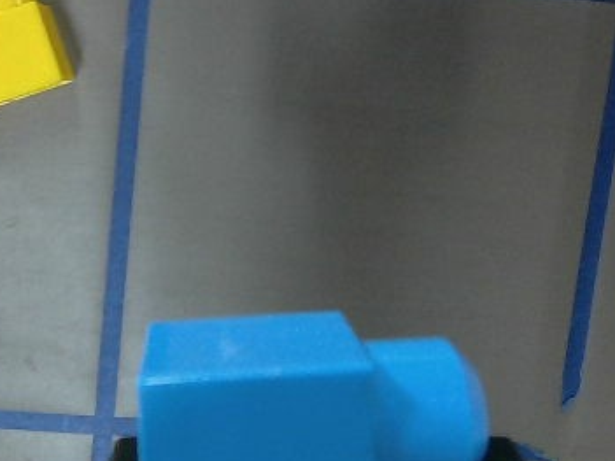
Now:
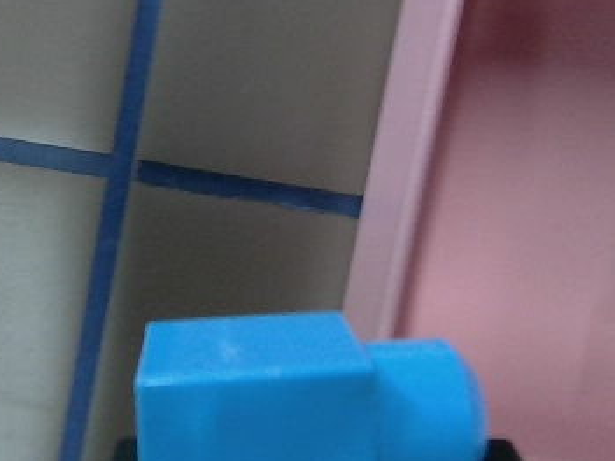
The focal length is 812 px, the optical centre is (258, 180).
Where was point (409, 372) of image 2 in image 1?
moved
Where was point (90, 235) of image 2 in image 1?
[602, 56]
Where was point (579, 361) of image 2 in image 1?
out of view
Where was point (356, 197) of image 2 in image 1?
out of view
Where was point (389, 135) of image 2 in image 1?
out of view
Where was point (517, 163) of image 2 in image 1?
out of view
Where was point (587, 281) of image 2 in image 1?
out of view
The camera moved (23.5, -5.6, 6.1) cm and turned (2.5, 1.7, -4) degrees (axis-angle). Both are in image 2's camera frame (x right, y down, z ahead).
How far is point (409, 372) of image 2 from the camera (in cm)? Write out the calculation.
Match in image 1: it moved, so can't triangulate
Depth ≈ 14.7 cm
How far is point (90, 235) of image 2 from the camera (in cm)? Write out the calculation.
Match in image 1: (602, 56)
Lens distortion: small
With the camera's turn undone = (602, 56) rotated by (-2.5, -1.7, 4) degrees = (579, 116)
Shift in x = 579 - 90 = 489 px
Pixels from centre = 579 - 258 = 321 px
Depth = (focal length × move right - pixels from centre × move ahead) / shift = (812 × 23.5 - 321 × 6.1) / 489 = (19082 - 1958.1) / 489 = 17123.9 / 489 = 35.0 cm
